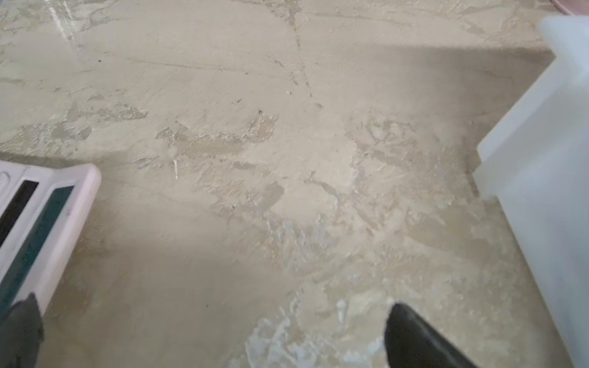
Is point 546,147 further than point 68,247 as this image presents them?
Yes

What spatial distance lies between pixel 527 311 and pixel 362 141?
0.324 ft

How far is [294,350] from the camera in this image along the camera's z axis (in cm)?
16.5

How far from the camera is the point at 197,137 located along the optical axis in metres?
0.206

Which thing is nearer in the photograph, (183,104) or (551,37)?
(551,37)

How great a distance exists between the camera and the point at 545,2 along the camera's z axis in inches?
12.26

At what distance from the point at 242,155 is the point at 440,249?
0.107m

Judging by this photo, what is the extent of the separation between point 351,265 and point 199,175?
3.48 inches

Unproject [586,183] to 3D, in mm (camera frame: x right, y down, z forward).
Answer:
(108, -3, 166)

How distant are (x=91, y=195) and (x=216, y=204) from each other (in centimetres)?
6.7

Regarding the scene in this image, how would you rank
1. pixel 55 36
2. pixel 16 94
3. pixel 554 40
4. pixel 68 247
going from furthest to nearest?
pixel 55 36 → pixel 16 94 → pixel 554 40 → pixel 68 247

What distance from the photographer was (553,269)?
0.615 ft

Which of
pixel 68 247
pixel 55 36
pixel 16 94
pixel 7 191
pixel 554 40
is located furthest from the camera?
pixel 55 36

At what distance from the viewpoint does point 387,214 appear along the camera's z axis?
0.664 feet

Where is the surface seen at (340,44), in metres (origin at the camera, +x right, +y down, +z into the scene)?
(0.033, -0.097, 0.261)

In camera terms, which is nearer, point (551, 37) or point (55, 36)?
point (551, 37)

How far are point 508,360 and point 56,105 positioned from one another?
0.868 ft

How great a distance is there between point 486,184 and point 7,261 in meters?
0.229

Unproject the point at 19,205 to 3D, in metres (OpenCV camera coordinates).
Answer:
(-0.127, 0.011, 0.144)

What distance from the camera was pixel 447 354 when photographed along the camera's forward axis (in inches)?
3.68

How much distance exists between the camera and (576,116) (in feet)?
0.535

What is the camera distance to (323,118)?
22.6 centimetres

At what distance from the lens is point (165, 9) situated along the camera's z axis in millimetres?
259
